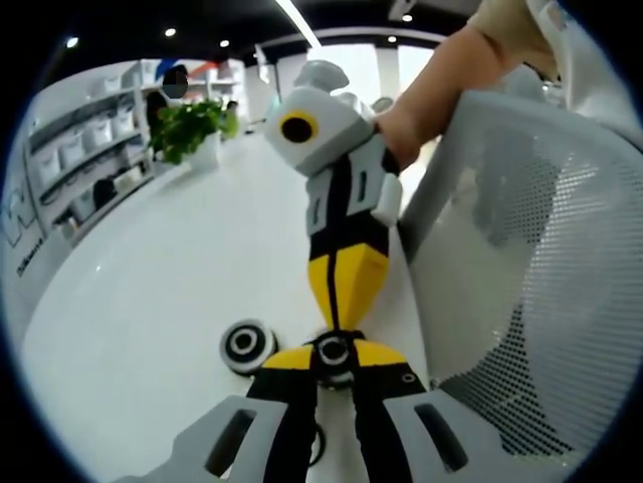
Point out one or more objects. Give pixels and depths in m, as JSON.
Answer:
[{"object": "small metal wheel", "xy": [334, 352], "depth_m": 0.123}]

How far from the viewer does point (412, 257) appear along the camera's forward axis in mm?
246

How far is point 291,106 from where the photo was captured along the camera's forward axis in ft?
0.402

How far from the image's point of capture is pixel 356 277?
4.48 inches

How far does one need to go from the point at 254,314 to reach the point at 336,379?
3.75 inches

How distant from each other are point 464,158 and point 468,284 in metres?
0.126

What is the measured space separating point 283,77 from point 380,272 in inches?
218.65

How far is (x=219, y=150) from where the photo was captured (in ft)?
2.274

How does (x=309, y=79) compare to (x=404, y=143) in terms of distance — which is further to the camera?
(x=404, y=143)

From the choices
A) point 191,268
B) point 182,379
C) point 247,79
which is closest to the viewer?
point 182,379

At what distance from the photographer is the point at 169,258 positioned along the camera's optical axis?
0.252 metres

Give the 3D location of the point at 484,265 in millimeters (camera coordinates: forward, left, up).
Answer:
(142, -128, -14)

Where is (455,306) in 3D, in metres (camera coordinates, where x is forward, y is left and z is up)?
(0.157, -0.109, -0.051)

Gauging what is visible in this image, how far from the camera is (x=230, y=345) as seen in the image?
128 millimetres

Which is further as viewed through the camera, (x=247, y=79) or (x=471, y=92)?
(x=247, y=79)

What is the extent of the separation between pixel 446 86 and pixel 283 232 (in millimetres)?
269

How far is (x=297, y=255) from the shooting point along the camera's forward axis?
0.231m

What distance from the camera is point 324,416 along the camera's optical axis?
10.4cm
